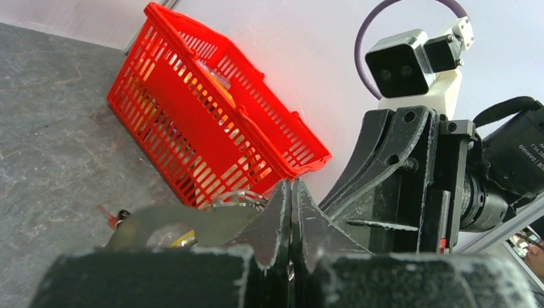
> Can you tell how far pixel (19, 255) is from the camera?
Approximately 0.423 m.
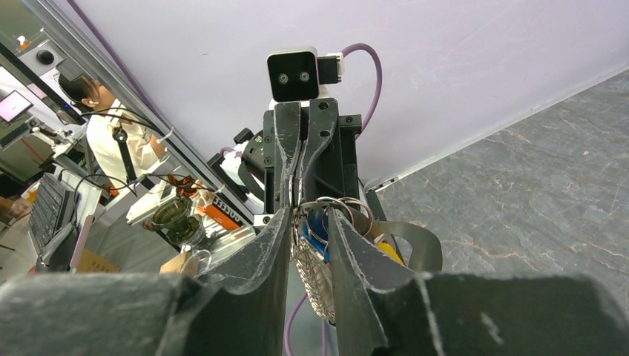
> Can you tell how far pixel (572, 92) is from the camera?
Approximately 0.680 m.
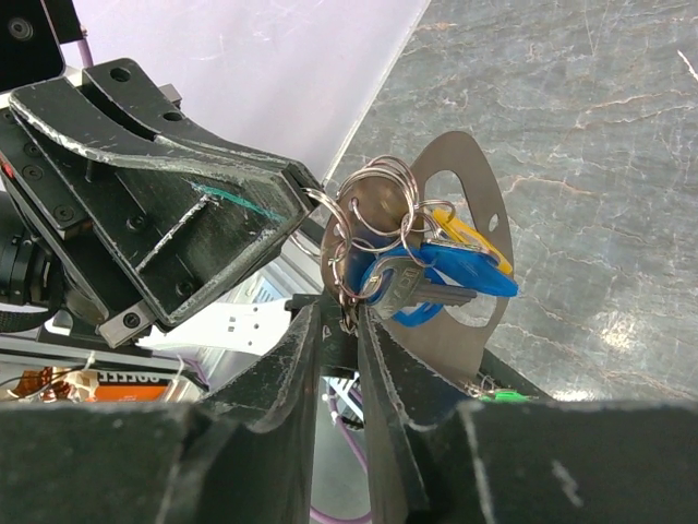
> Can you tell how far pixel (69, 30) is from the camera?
Approximately 0.197 m.
